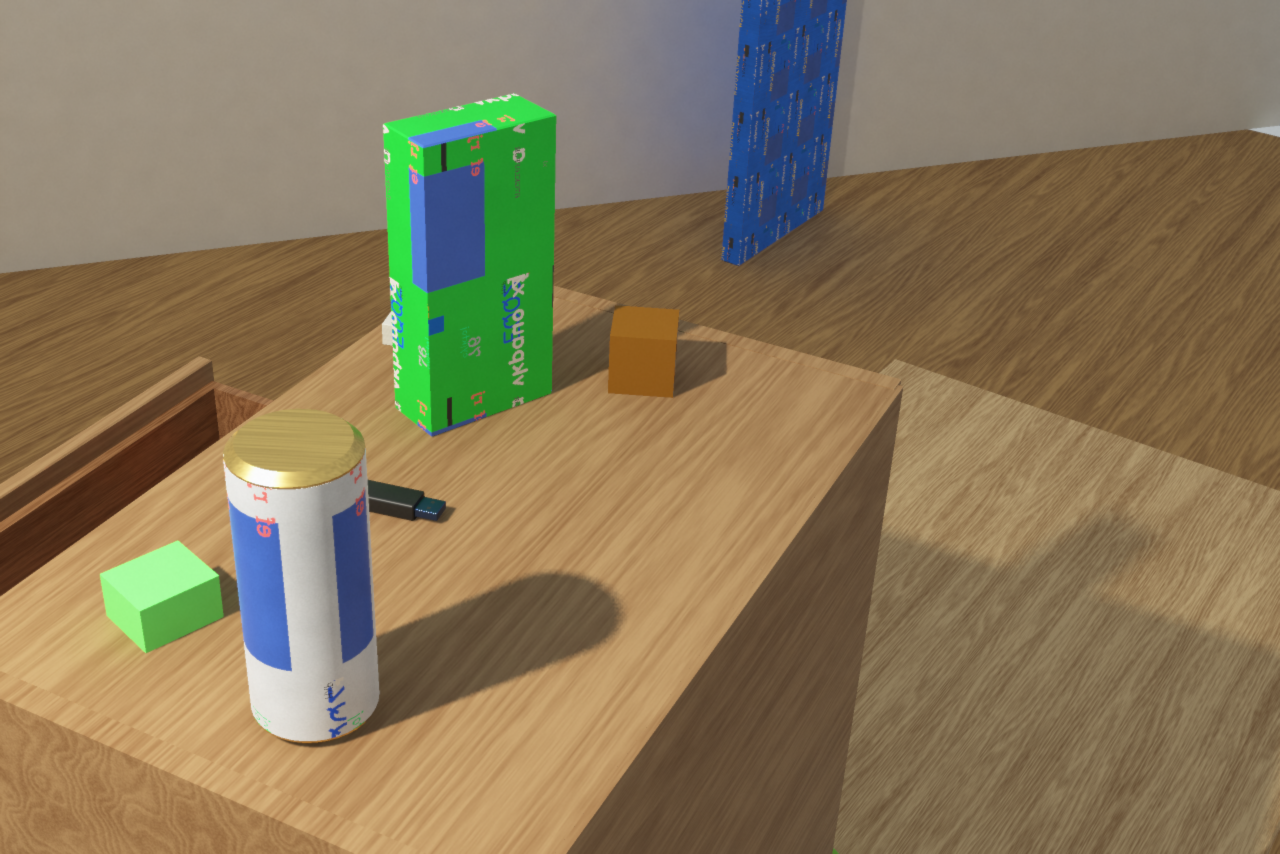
**Depth of the block at (162, 596) from the viewer? (Unit: centimetres)**
69.6cm

**Let me know whether the plug at (402, 502) is farther from the camera than 40cm. Yes or no?**
Yes

**Tell me if the can at (304, 572) is beyond 100cm from the camera. Yes or no?**
No

**Could you estimate how far the cube at (643, 351) is from the camera? (Unit: centimetres)**
89.0cm

